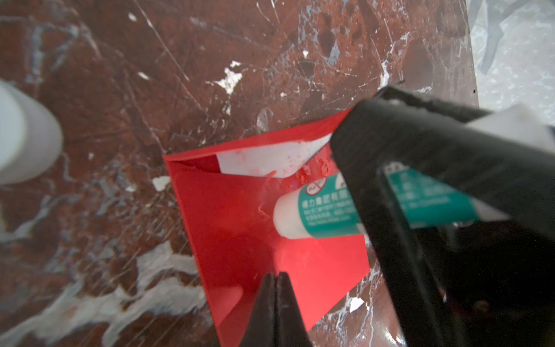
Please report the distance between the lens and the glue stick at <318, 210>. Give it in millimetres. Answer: 74
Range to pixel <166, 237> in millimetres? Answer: 75
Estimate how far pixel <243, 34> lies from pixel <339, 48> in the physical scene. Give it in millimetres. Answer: 71
